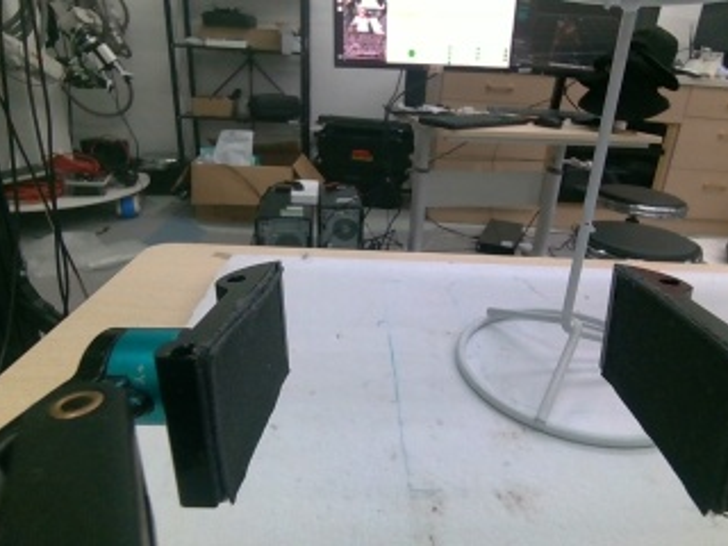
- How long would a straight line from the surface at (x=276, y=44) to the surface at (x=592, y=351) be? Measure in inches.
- 117.5 in
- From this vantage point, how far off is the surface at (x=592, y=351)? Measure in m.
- 0.314 m, roughly.
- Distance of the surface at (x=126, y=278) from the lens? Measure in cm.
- Looks like 43.9 cm.
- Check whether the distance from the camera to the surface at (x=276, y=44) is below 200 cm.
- nope
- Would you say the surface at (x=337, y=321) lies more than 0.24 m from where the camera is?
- yep
